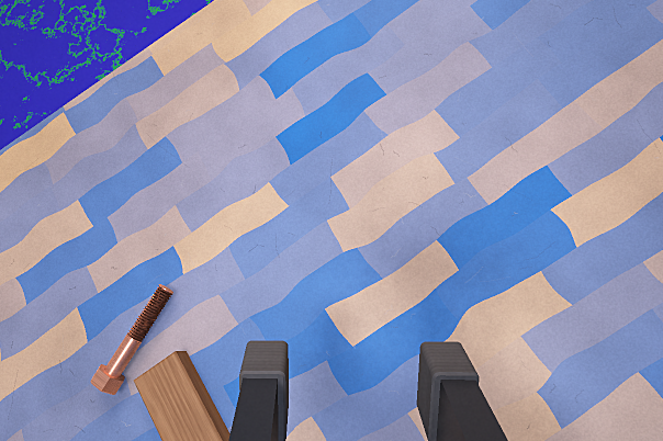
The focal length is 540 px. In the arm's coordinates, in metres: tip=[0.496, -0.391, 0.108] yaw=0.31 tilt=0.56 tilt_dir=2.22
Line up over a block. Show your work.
Block: at (182, 407)
Where the gripper would land: (386, 368)
Error right in the picture ≈ -0.084 m
Error up in the picture ≈ -0.016 m
Picture right, in the arm's axes = (cos(yaw), sin(yaw)) = (cos(0.31), sin(0.31)) = (0.952, 0.305)
Picture up, in the arm's axes = (-sin(yaw), cos(yaw)) = (-0.305, 0.952)
Move = error right * picture right + error up * picture up = -0.084 * (0.952, 0.305) + (-0.016) * (-0.305, 0.952) = (-0.075, -0.041) m
Goal = tip + move = (0.496, -0.391) + (-0.075, -0.041) = (0.421, -0.432) m
Distance to move = sqrt((-0.075)^2 + (-0.041)^2) = 0.085 m
Lined up before the move (within 0.02 m)? 0.085 >= 0.02, so no
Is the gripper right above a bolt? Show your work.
Bolt: at (130, 343)
Where the gripper would land: (386, 368)
Error right in the picture ≈ -0.113 m
Error up in the picture ≈ 0.010 m
Picture right, in the arm's axes = (cos(yaw), sin(yaw)) = (cos(0.31), sin(0.31)) = (0.952, 0.305)
Picture up, in the arm's axes = (-sin(yaw), cos(yaw)) = (-0.305, 0.952)
Move = error right * picture right + error up * picture up = -0.113 * (0.952, 0.305) + 0.010 * (-0.305, 0.952) = (-0.111, -0.025) m
Goal = tip + move = (0.496, -0.391) + (-0.111, -0.025) = (0.385, -0.416) m
Distance to move = sqrt((-0.111)^2 + (-0.025)^2) = 0.114 m
Lined up (within 0.02 m)? 0.114 >= 0.02, so no
